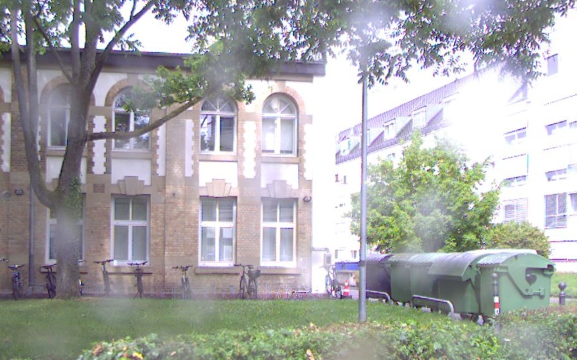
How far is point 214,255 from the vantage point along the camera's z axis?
22114mm

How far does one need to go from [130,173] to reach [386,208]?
73.6ft

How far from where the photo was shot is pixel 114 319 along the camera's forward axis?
34.5 ft

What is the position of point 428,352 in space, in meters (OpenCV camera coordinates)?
(1.04, 1.25, 5.02)

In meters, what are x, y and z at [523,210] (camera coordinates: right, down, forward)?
(16.72, 2.26, 49.67)

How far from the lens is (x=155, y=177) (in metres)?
21.6

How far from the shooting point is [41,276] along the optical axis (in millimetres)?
20407

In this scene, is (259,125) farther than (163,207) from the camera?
Yes

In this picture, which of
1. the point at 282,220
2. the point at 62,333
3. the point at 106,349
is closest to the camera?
the point at 106,349

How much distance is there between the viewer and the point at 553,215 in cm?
4704

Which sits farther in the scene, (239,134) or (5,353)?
(239,134)

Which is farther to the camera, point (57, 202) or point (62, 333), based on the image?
point (57, 202)

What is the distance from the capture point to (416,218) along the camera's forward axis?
37.5 metres

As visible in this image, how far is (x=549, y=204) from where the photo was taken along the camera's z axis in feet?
155

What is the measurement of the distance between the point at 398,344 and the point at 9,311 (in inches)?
342

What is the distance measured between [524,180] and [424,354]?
1874 inches

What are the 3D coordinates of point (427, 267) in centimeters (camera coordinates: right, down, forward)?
(301, 185, 1481)

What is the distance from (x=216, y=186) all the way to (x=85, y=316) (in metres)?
11.6

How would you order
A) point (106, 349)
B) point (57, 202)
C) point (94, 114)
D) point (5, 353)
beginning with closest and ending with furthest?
point (5, 353), point (106, 349), point (57, 202), point (94, 114)

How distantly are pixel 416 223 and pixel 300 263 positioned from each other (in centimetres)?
1797

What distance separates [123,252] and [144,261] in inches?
31.7

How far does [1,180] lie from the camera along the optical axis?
20.4m

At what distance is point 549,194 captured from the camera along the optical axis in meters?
47.3
